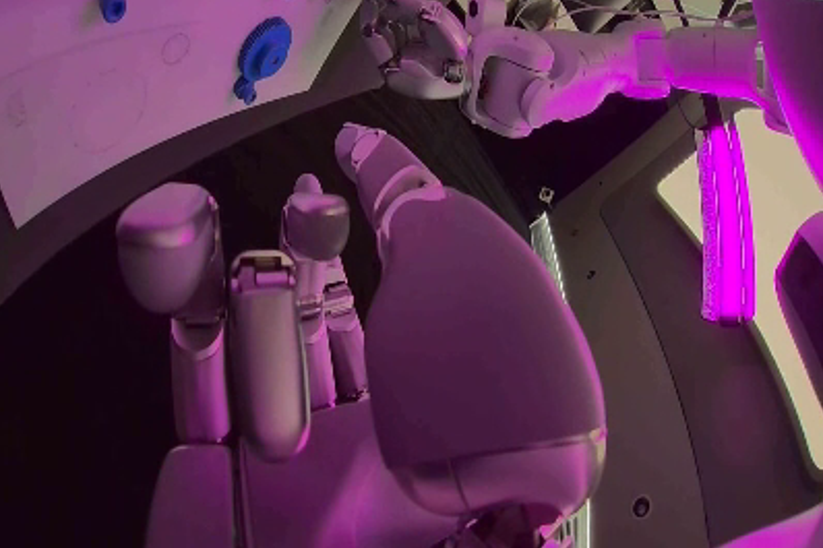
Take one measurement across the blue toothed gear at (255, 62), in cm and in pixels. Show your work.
True span ≈ 7.5 cm
Edges: (234, 88), (286, 24)
Span in pixels = √((286 − 234)² + (88 − 24)²) = 82 px
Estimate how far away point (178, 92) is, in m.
0.188
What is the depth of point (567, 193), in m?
2.492
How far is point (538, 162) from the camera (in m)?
2.535
